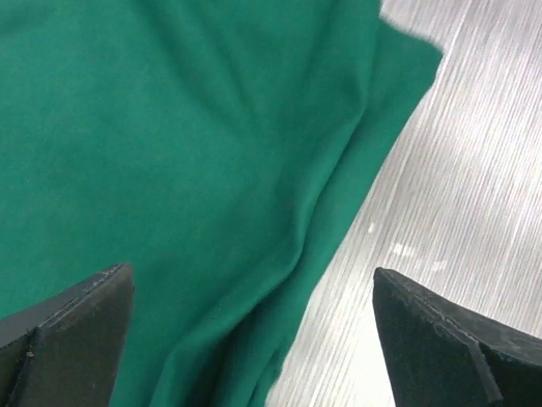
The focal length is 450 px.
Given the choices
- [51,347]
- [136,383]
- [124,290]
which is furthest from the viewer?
[136,383]

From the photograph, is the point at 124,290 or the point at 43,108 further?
the point at 43,108

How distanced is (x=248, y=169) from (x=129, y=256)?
0.078 meters

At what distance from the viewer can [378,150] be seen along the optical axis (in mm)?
228

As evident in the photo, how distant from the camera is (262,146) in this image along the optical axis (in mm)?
238

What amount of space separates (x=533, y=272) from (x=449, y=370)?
0.248 meters

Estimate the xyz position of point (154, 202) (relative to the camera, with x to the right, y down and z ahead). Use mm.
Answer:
(-60, 0, 231)

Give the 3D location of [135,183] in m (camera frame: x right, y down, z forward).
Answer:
(-0.071, -0.010, 0.232)

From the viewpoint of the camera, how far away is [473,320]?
9.6cm

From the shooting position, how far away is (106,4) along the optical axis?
0.249 meters

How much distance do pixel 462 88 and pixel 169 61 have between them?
19.9cm

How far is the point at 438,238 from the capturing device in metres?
0.298

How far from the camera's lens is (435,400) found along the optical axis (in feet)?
0.315

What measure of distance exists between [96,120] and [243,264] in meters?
0.109

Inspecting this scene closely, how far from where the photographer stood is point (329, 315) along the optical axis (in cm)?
29.0

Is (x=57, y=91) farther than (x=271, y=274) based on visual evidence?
Yes

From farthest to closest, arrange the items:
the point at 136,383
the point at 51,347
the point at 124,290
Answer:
the point at 136,383, the point at 124,290, the point at 51,347

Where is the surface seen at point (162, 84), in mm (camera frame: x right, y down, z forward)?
(-59, -64, 243)

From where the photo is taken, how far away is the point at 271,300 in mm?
217

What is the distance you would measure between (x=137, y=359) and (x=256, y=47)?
18.2 cm

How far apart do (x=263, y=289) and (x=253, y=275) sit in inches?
0.52

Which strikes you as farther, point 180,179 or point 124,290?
point 180,179

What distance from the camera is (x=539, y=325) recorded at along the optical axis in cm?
29.1
